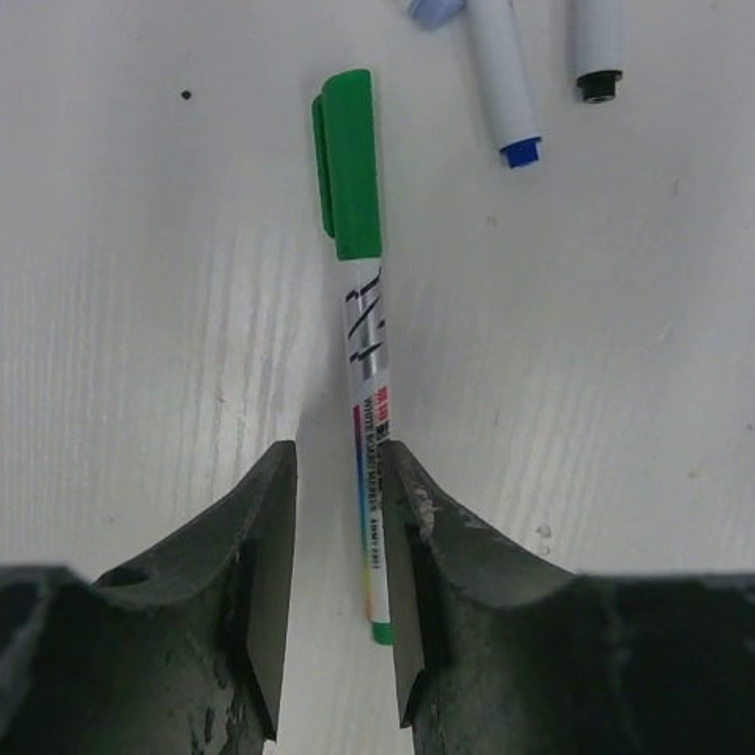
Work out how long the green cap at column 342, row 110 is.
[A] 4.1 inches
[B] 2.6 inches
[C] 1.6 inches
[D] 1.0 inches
C
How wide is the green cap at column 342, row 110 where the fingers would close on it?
0.6 inches
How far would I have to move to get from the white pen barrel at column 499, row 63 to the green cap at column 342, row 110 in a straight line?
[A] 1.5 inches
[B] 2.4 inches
A
